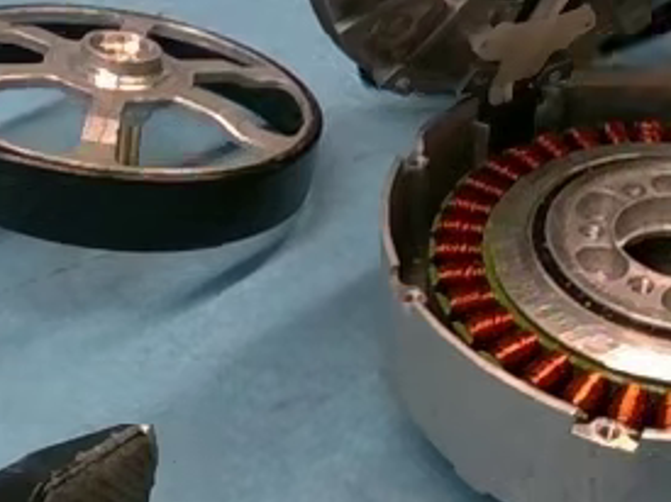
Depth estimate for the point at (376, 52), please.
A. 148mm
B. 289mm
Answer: A.
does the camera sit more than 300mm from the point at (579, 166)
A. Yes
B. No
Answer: B.
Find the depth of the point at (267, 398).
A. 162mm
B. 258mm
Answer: A.
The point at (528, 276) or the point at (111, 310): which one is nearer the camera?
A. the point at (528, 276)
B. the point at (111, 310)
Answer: A.
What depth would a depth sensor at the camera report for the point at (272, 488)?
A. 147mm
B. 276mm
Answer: A.
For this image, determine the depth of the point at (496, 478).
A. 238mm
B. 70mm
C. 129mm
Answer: C.
